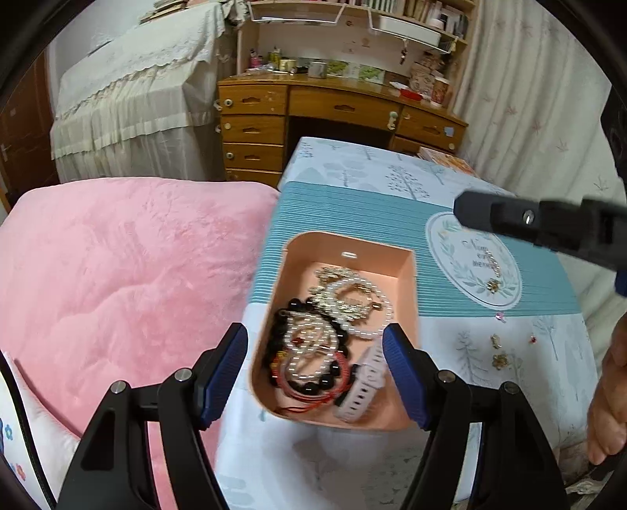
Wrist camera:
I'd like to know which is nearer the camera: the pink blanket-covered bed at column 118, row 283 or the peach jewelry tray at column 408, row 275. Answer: The peach jewelry tray
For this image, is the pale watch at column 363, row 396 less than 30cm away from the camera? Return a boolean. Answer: True
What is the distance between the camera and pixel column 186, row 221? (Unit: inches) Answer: Approximately 18.9in
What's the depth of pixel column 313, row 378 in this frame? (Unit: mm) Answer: Approximately 189mm
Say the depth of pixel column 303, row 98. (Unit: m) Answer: Approximately 0.872m
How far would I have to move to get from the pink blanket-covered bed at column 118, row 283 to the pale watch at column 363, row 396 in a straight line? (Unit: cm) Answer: Approximately 48.3cm
